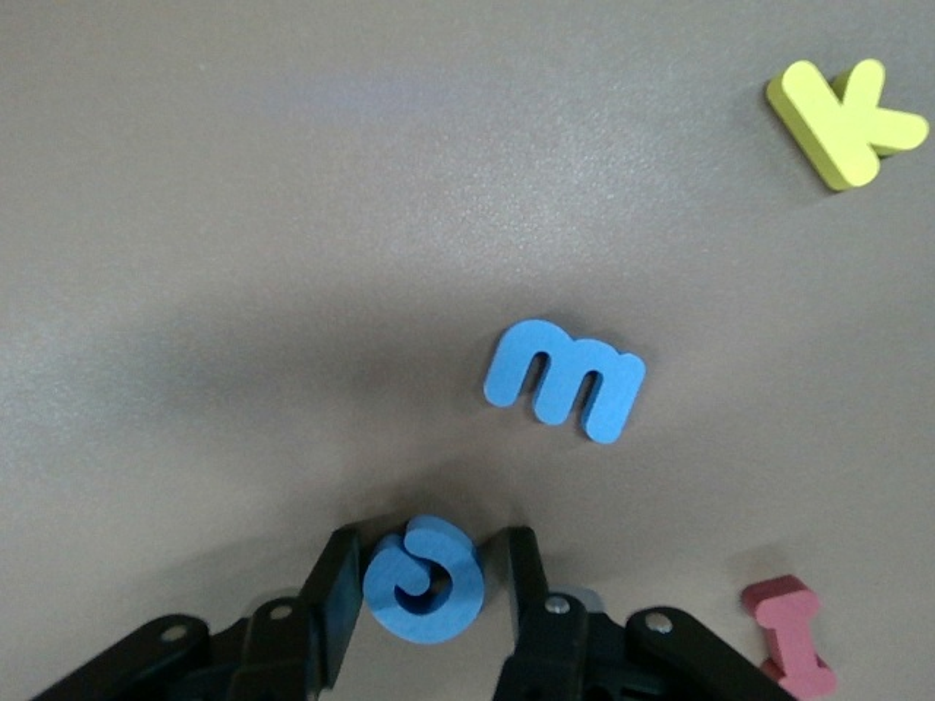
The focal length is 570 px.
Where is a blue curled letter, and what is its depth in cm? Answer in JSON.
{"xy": [427, 617], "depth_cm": 14.9}
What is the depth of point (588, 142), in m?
0.14
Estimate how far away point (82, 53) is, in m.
0.14
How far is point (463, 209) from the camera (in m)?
0.14
